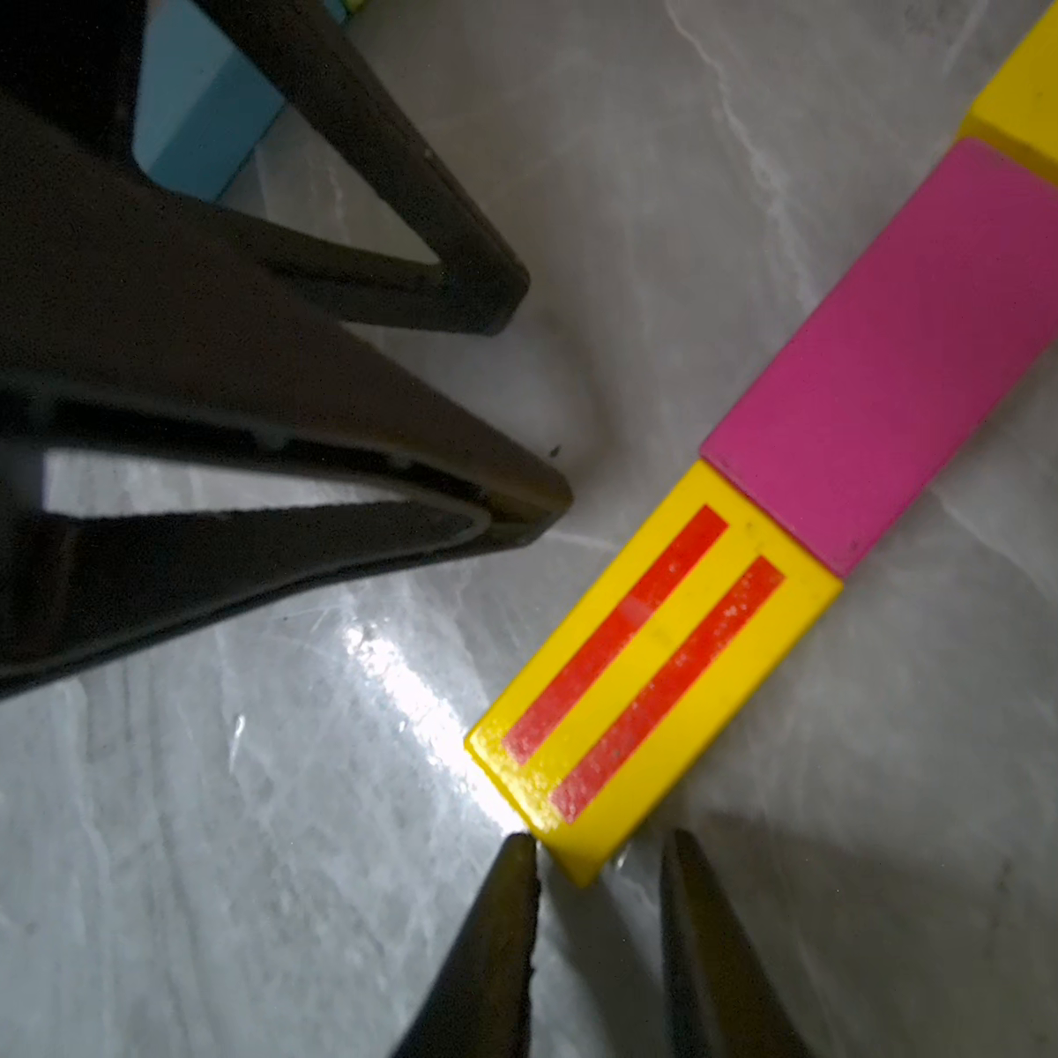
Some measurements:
How broad is the magenta block at (996, 255)? Answer: 2.8 centimetres.
How broad is the yellow block at (708, 597)? Answer: 2.7 centimetres.
how big is the magenta block at (996, 255) lengthwise Answer: 6.0 centimetres.
Okay, and how long is the yellow block at (708, 597)? Answer: 5.6 centimetres.
